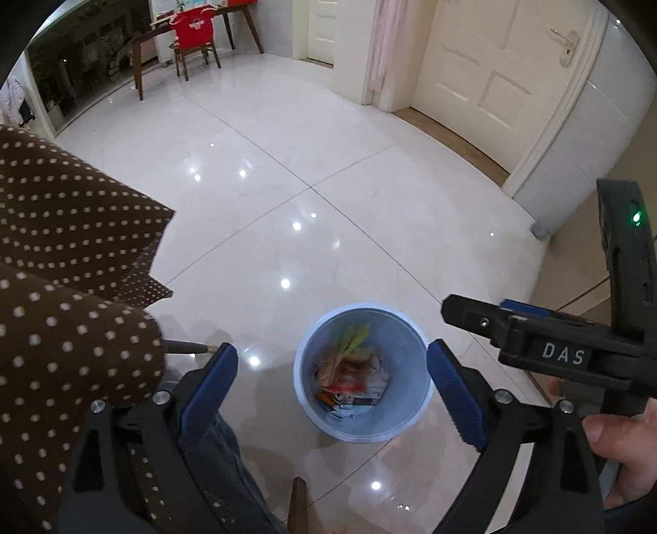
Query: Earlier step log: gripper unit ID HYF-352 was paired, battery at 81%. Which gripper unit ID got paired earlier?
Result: HYF-352
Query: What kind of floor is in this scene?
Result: It's a shiny, pale tiled floor inside what looks like a home.
Query: Give me the depth of the pale blue trash bin near (407, 416). [meters] Leave out the unit.
Result: 0.382
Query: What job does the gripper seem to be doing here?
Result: Probably handling trash at a bin
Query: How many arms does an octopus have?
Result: Eight
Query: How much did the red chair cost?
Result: I can't tell the chair's price from a photo.
